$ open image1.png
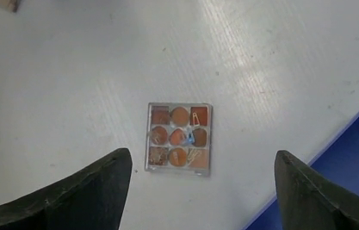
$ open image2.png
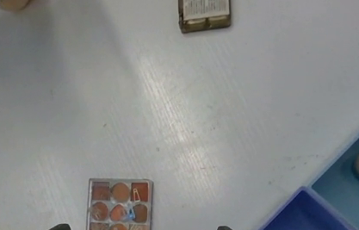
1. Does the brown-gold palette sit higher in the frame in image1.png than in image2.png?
yes
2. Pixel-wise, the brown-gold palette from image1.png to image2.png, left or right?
left
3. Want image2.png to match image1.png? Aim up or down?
down
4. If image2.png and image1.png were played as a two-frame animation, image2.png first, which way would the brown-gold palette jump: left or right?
right
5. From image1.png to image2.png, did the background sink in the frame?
yes
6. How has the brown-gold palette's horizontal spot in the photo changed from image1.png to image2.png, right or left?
left
